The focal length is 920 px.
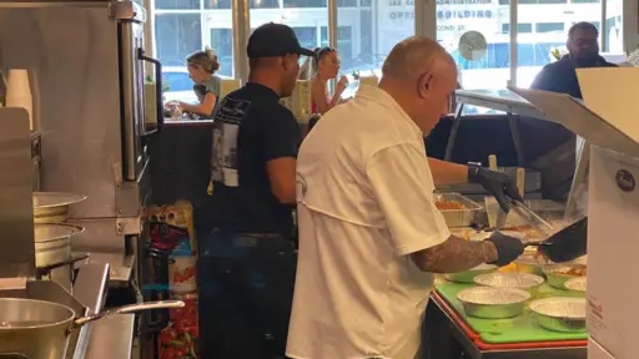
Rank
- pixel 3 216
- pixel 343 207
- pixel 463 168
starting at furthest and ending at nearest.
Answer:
pixel 463 168 → pixel 343 207 → pixel 3 216

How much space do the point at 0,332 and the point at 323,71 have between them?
12.5 feet

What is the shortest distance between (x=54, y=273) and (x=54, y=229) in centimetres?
18

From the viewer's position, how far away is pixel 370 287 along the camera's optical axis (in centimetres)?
230

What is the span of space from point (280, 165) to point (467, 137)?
1408mm

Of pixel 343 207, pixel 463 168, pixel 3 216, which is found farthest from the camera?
pixel 463 168

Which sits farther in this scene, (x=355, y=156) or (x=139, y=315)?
(x=139, y=315)

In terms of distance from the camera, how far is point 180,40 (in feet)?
30.7

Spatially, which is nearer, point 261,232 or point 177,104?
point 261,232

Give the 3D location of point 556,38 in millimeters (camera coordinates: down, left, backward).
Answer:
(-1515, -2529, -9777)

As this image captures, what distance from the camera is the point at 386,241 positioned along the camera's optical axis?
7.53 feet

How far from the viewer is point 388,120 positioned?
2265mm

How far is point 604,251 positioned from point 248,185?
218 cm

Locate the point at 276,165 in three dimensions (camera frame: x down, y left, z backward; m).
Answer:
(-0.05, 0.16, -3.43)

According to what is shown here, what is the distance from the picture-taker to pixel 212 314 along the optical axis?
4.38m

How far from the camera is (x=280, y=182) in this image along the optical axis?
11.3ft

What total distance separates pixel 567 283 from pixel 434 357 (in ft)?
1.40

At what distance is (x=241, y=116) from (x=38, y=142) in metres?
0.76

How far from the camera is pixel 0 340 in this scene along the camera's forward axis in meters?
1.40

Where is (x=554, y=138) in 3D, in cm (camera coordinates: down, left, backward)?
(-17, -98, -380)

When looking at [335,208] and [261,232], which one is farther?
[261,232]

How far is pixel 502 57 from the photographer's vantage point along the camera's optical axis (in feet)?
32.0

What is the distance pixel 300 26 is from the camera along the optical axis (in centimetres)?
954
